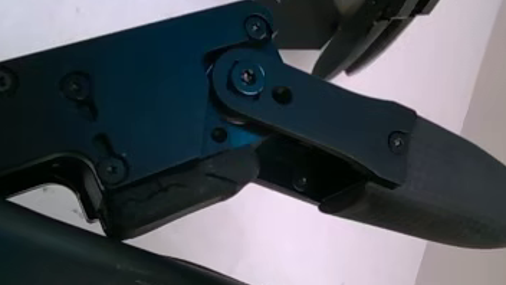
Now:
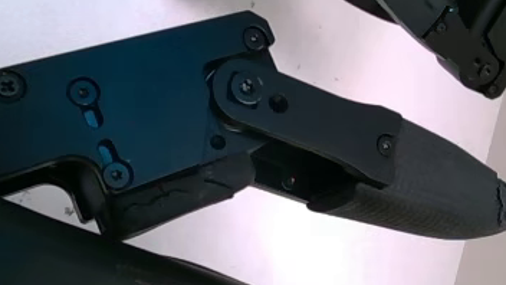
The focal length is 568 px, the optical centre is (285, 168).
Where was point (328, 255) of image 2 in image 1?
[292, 214]
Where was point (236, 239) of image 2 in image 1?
hidden
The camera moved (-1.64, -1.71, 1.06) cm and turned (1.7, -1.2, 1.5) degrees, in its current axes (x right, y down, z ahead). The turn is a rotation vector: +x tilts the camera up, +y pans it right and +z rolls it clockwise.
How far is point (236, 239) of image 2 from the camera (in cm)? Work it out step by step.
Match in image 1: hidden, so can't triangulate
Depth ≈ 31.1 cm
